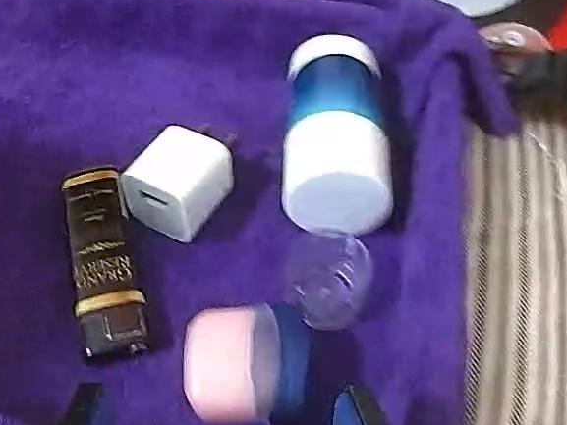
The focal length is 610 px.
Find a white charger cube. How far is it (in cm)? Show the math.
Position in the image: (179, 181)
Opposite edges: (143, 223), (212, 137)
Apparent size = √((212 - 143)² + (223 - 137)²) = 110 px
True size ≈ 3.9 cm
Distance = focal length × true size / apparent size = 610 × 3.9 / 110 = 21.6 cm
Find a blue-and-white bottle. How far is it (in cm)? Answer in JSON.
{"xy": [336, 139], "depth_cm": 19.1}
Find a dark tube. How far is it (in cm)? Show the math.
Position in the image: (107, 267)
Opposite edges: (72, 272), (131, 258)
Apparent size = √((131 - 72)² + (272 - 258)²) = 61 px
True size ≈ 2.1 cm
Distance = focal length × true size / apparent size = 610 × 2.1 / 61 = 21.0 cm
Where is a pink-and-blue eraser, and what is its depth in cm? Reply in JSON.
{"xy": [238, 362], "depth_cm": 16.6}
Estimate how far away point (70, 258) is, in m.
0.20
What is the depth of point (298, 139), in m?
0.20
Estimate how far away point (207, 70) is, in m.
0.27
